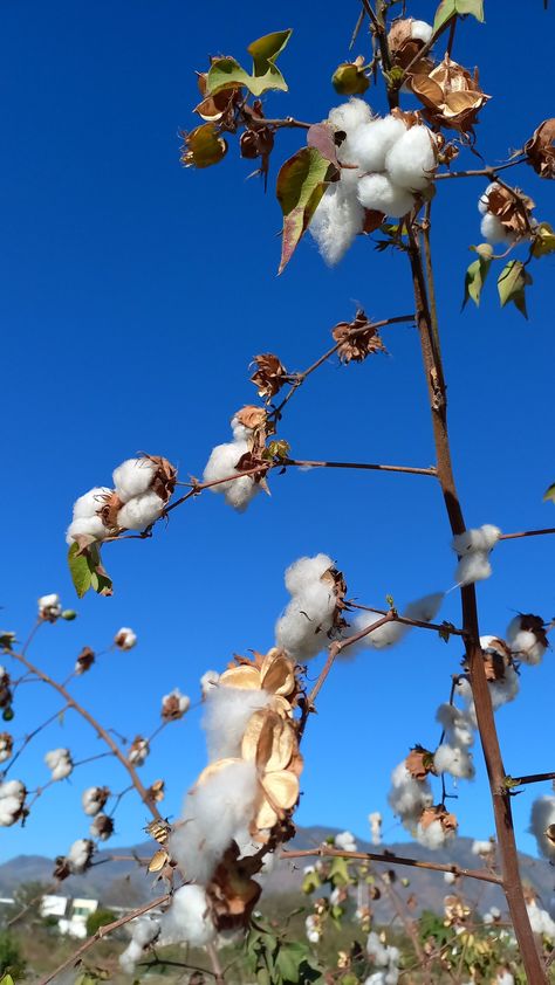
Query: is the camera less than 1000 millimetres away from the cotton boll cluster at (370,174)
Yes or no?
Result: yes
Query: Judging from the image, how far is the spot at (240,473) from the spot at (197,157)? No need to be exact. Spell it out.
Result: two hundred millimetres
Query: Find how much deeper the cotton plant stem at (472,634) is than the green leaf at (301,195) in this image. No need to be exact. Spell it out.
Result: one hundred twenty-two millimetres
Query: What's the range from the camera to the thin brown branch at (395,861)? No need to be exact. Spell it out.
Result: six hundred ninety-three millimetres
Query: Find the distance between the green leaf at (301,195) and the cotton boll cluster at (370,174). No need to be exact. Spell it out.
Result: seventy-eight millimetres
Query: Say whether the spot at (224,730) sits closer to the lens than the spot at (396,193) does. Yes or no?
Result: yes
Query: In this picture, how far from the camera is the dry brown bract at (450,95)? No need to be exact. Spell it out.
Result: seven hundred nine millimetres
